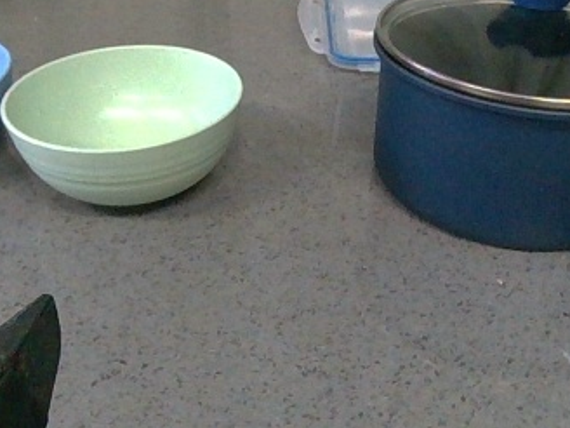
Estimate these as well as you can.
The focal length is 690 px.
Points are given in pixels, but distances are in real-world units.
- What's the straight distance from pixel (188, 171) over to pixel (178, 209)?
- It comes to 0.034 m.
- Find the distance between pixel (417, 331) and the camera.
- It's roughly 0.311 m from the lens.
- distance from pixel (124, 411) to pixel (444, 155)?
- It's about 0.189 m.
